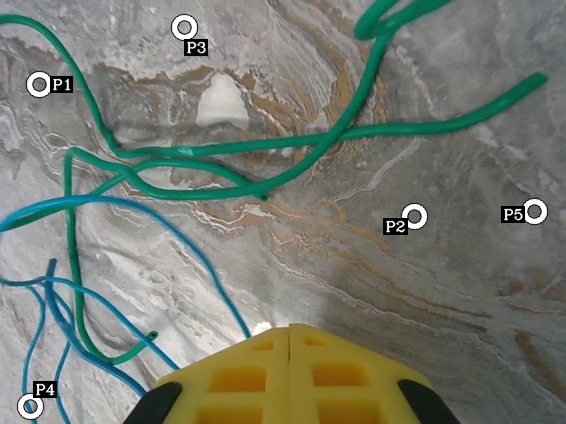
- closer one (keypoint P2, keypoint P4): keypoint P2
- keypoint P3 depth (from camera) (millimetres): 119
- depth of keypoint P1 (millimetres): 160
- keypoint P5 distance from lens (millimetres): 77
